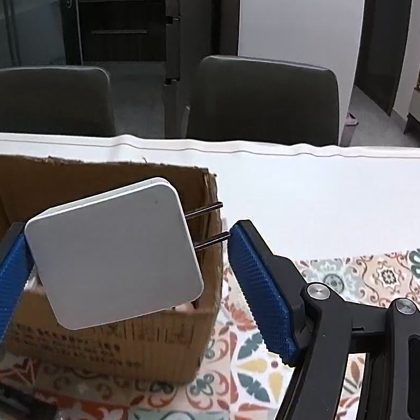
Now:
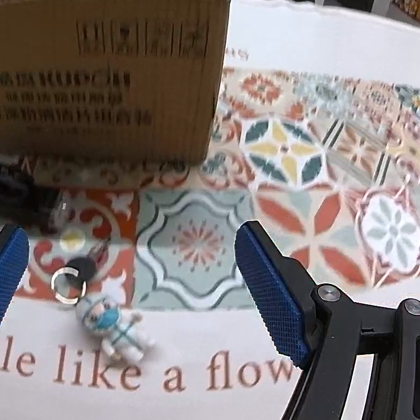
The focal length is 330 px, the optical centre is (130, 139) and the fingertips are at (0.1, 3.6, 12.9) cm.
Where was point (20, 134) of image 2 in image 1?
[23, 348]
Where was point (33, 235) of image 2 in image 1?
out of view
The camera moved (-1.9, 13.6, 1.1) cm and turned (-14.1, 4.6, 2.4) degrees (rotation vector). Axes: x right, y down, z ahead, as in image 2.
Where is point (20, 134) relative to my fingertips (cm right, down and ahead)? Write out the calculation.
Match in image 1: (23, 348)
Lens distortion: too large to triangulate
Depth ≈ 26.9 cm
Right of the camera ≈ -9.4 cm
Down from the camera ≈ -0.4 cm
From the fingertips = (right, down, depth) - fingertips = (-9.4, -0.4, 26.9) - (0.1, 3.6, 12.9) = (-9.5, -4.0, 14.0) cm
Between the fingers? no
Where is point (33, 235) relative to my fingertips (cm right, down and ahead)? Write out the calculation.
Match in image 1: out of view, so can't triangulate
Depth ≈ 23.2 cm
Right of the camera ≈ -7.3 cm
Down from the camera ≈ 7.1 cm
From the fingertips = (right, down, depth) - fingertips = (-7.3, 7.1, 23.2) - (0.1, 3.6, 12.9) = (-7.4, 3.5, 10.3) cm
Between the fingers? no
